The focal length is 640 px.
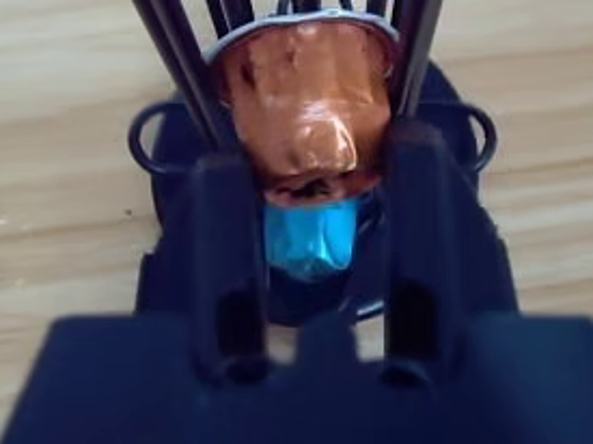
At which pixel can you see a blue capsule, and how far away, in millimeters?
[305,242], 167 millimeters

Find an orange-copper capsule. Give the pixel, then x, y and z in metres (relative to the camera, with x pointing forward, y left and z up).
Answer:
(305, 93), at (0.105, -0.001, 0.021)

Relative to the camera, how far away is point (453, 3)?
0.234 m

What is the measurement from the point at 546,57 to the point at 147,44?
0.485 ft

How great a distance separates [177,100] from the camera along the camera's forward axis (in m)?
0.217

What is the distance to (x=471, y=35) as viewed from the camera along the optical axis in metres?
0.231

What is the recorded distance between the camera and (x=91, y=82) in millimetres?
235

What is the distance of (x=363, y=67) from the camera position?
0.107 metres

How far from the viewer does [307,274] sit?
0.176m

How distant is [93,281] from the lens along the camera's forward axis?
218 millimetres

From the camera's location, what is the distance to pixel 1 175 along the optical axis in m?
0.228

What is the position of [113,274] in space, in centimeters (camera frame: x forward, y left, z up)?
(21.8, 6.1, -1.7)

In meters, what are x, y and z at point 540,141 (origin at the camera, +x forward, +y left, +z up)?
(0.220, -0.086, 0.028)
